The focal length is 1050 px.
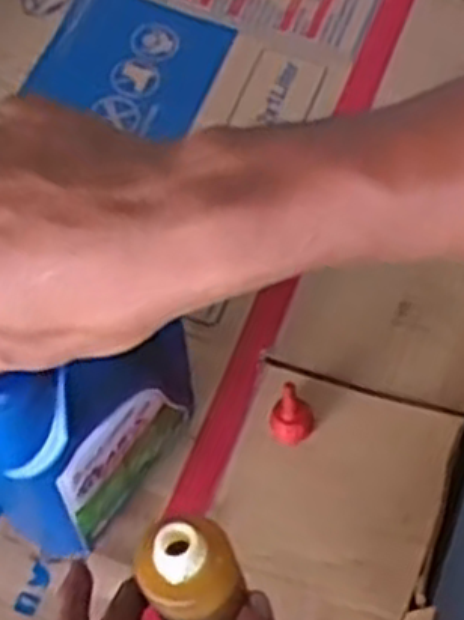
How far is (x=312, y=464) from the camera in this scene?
2.133 ft

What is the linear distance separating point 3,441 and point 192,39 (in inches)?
16.36

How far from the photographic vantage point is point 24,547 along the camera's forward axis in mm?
619

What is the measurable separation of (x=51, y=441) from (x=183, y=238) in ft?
0.569

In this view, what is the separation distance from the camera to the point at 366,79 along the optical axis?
31.47 inches

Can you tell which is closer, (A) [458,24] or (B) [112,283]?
(B) [112,283]

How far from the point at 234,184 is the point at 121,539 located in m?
0.331

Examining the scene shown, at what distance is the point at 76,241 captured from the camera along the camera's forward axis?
14.11 inches

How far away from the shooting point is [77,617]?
0.480 m

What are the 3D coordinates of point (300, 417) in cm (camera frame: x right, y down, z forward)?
(4.3, 6.7, 64.7)

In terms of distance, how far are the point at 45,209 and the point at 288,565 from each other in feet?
1.071

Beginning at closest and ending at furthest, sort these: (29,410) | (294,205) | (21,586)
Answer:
(294,205) < (29,410) < (21,586)

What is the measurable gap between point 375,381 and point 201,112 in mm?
243

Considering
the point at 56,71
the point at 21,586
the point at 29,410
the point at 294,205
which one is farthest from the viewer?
the point at 56,71

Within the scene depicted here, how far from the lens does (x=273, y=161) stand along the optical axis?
35.4 cm

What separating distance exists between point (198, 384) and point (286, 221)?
1.059 ft

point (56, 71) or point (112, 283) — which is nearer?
point (112, 283)

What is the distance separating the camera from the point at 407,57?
81.4 cm

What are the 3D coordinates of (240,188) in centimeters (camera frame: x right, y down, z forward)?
(0.3, -3.9, 35.1)

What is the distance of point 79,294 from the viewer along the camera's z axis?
36.3 cm

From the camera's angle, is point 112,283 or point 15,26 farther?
point 15,26

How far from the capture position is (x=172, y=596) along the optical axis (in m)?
0.450

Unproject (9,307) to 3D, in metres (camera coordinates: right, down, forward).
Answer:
(-0.076, 0.000, 0.367)
